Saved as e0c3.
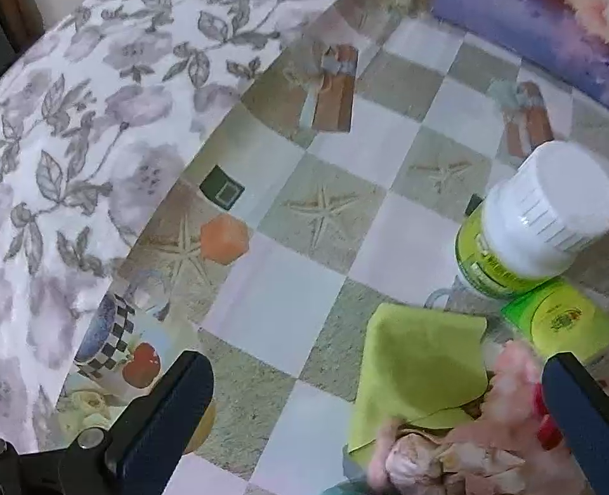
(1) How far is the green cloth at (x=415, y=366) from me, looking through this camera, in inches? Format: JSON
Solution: {"result_in": 7.7}
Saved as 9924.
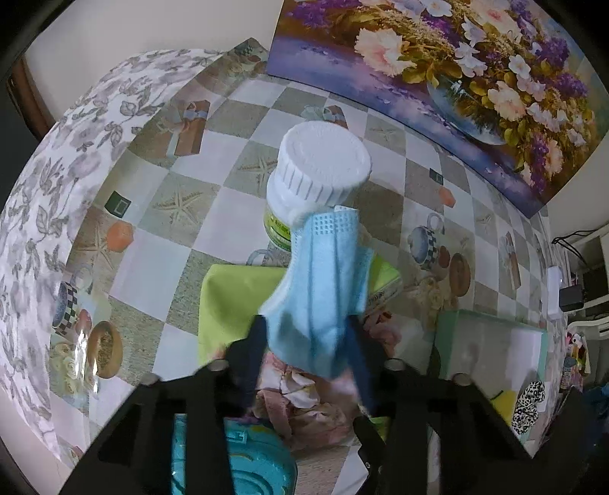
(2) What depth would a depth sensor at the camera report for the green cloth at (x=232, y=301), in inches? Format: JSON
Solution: {"result_in": 6.6}
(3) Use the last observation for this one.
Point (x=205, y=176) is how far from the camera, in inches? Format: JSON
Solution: {"result_in": 8.0}
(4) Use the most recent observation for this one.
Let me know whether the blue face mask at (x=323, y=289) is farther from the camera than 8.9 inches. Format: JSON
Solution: {"result": false}
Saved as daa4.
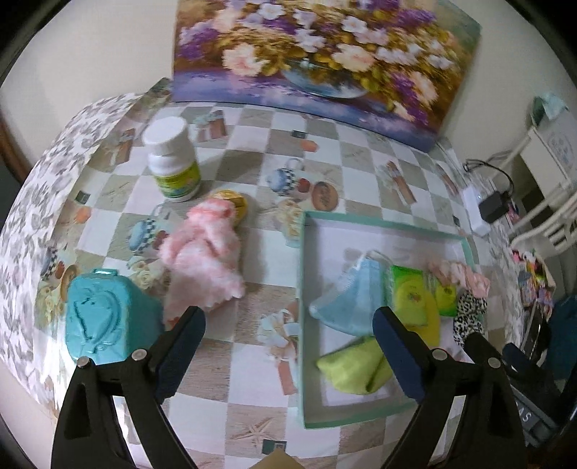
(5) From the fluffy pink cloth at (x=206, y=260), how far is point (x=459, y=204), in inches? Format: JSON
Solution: {"result_in": 19.2}
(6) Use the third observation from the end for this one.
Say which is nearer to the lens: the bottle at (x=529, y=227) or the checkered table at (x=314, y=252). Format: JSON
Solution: {"result": "bottle"}
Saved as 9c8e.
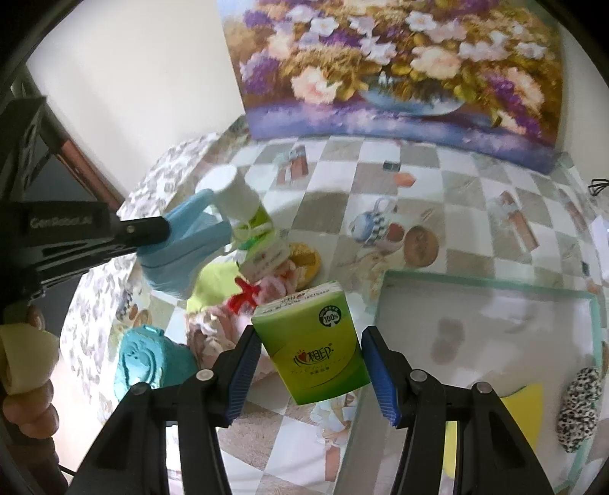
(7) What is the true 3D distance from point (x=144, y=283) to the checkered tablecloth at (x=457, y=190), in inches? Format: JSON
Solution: {"result_in": 18.4}
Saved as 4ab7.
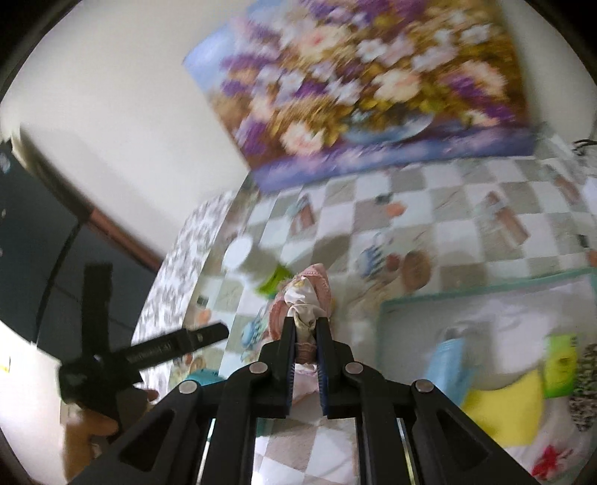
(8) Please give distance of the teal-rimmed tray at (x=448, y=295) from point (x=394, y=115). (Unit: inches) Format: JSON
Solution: {"result_in": 11.5}
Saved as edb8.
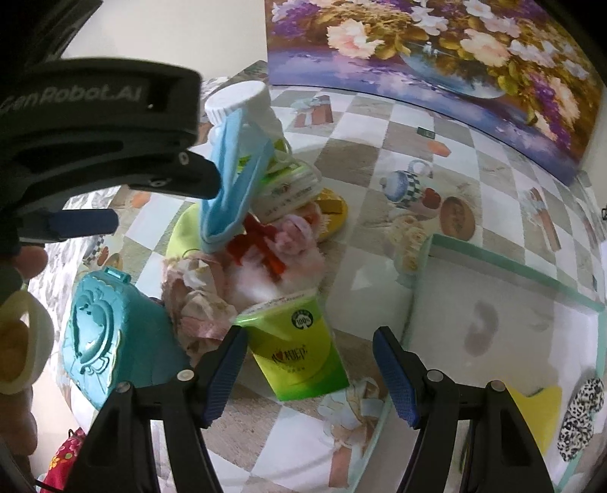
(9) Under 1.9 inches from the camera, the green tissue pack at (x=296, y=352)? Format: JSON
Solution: {"result": false}
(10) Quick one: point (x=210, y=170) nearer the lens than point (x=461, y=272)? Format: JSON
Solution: {"result": true}
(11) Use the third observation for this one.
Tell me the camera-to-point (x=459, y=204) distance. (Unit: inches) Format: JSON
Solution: {"result_in": 14.3}
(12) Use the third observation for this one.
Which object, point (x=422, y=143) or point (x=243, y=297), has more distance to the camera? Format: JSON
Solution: {"result": "point (x=422, y=143)"}
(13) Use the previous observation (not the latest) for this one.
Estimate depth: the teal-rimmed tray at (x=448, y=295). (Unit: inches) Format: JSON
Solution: {"result_in": 7.9}
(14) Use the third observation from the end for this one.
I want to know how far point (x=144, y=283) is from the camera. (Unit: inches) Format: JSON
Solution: {"result_in": 11.7}
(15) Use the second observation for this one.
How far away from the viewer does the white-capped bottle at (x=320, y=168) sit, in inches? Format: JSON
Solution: {"result_in": 4.2}
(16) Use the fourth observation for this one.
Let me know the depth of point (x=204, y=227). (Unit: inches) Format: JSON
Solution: {"result_in": 6.4}
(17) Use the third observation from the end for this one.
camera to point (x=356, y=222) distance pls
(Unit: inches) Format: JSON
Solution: {"result_in": 10.4}
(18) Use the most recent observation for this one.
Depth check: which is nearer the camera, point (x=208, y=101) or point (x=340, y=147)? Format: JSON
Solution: {"result": "point (x=208, y=101)"}
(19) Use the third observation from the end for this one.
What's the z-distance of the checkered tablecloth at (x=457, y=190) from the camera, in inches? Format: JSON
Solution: {"result_in": 9.8}
